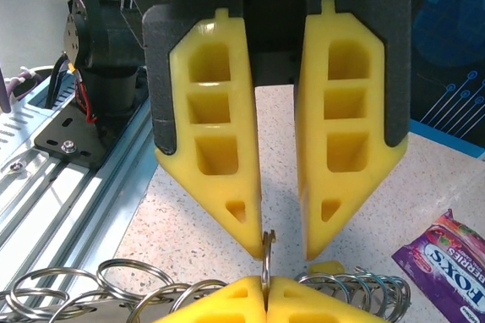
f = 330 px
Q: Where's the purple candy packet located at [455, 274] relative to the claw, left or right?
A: Looks like right.
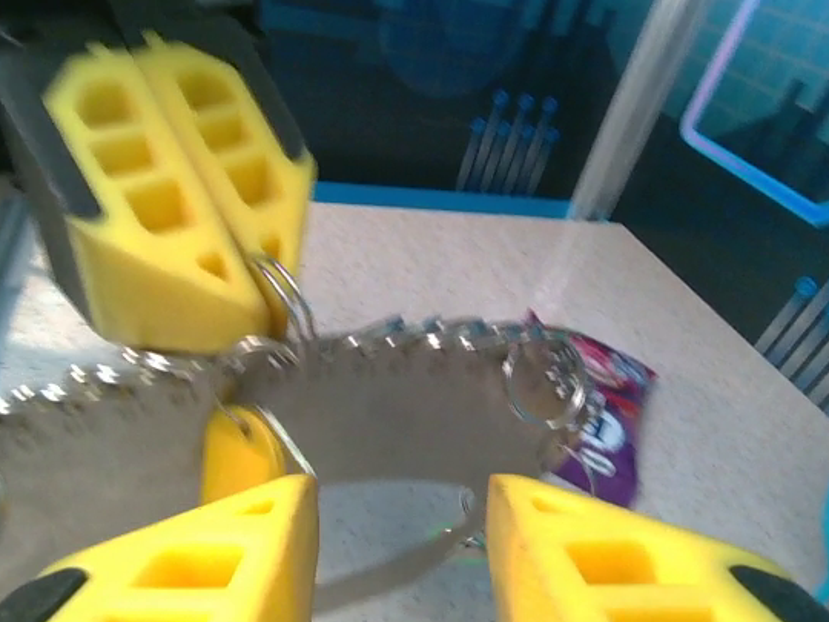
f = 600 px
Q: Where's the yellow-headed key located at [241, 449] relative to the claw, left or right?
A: Looks like left.
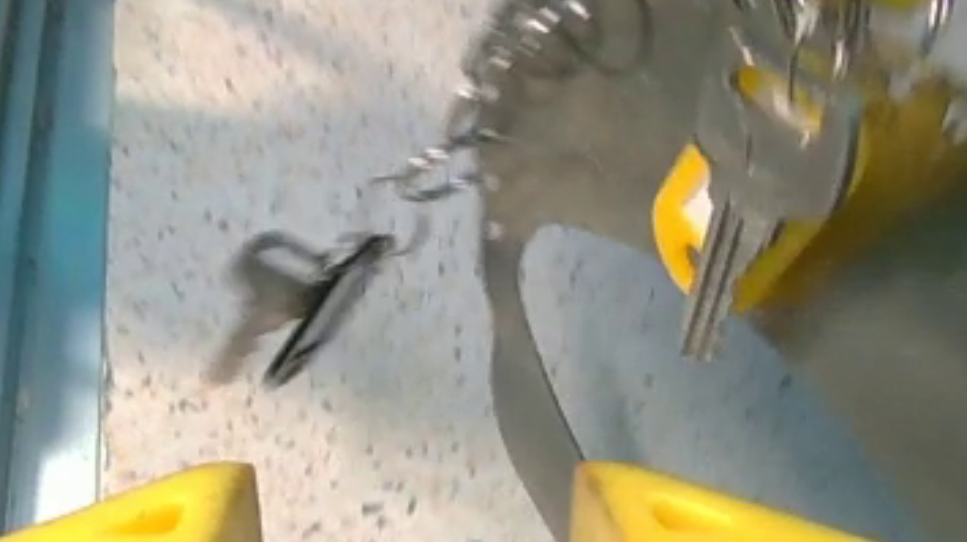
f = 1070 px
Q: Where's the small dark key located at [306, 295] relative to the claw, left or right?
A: Looks like left.
